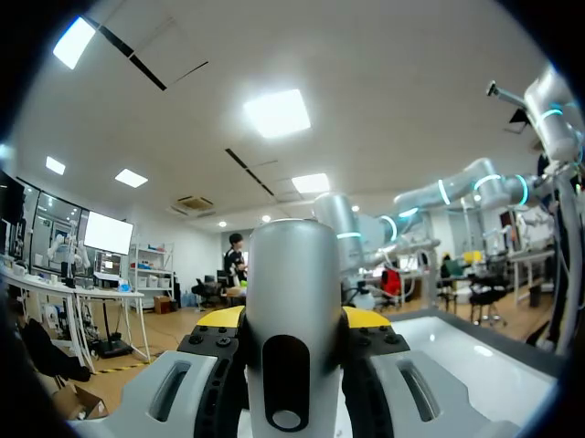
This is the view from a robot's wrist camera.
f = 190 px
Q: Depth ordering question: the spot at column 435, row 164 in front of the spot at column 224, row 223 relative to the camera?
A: yes
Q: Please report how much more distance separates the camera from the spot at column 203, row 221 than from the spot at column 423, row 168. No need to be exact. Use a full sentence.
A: From the viewpoint, the spot at column 203, row 221 is farther than the spot at column 423, row 168 by approximately 2.1 m.
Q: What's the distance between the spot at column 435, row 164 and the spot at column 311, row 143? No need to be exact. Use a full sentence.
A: The 3D distance between the spot at column 435, row 164 and the spot at column 311, row 143 comes to 2.3 m.
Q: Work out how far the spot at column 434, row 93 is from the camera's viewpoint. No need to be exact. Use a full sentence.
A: The spot at column 434, row 93 has a depth from the camera of 1.4 m.
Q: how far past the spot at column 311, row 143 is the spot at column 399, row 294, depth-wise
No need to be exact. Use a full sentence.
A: Depth-wise, the spot at column 399, row 294 exceeds the spot at column 311, row 143 by 1.4 m.
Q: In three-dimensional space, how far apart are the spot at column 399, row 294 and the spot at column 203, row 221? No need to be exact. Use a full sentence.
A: Measured point to point, the spot at column 399, row 294 and the spot at column 203, row 221 are 5.5 m apart.
